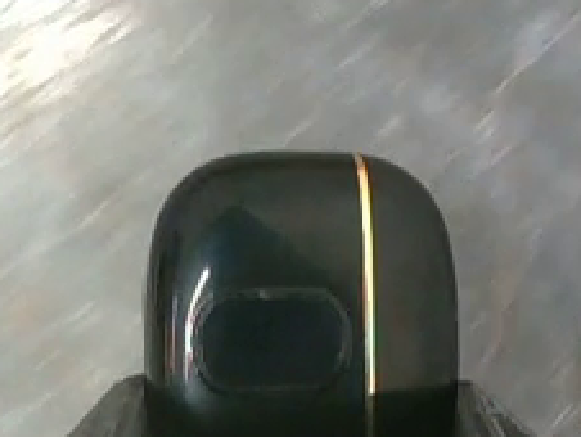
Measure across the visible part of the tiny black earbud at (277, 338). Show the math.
Real span ~ 4.3 cm
Opposite edges: (147, 338), (456, 338)
Apparent span = 456 - 147 = 309 px
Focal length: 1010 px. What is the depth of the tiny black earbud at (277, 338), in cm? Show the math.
Depth = focal length * real span / apparent span = 1010 * 4.3 / 309 = 14.1 cm
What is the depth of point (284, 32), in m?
0.20
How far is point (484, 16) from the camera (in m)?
0.20
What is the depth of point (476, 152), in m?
0.20
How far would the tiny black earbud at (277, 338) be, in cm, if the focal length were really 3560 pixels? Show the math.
Depth = focal length * real span / apparent span = 3560 * 4.3 / 309 = 49.5 cm
